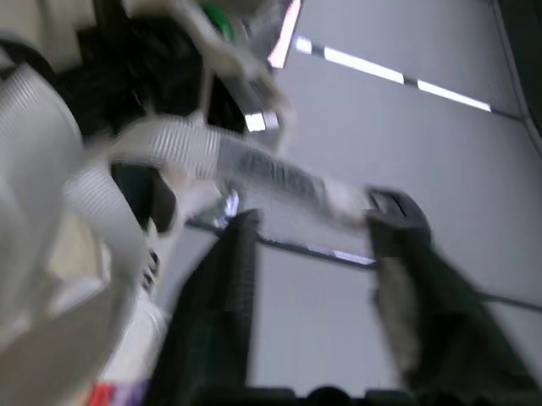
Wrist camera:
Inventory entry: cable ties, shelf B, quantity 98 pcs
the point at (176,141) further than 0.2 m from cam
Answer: No.
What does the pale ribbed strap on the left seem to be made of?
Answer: It seems to be made of woven fabric webbing.
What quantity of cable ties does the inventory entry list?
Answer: 98 pcs
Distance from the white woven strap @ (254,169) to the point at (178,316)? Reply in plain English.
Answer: The vector from the point at (178,316) to the white woven strap @ (254,169) has a length of 0.050 m.
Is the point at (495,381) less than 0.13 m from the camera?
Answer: Yes.
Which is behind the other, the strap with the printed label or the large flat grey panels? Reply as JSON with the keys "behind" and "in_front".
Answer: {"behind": "large flat grey panels", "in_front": "strap with the printed label"}
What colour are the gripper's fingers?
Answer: The gripper's fingers are black.
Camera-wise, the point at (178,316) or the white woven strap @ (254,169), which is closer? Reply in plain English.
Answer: Comparing how far the point at (178,316) and the white woven strap @ (254,169) are from the camera, the nearer is the point at (178,316).
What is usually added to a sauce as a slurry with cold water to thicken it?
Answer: Cornstarch
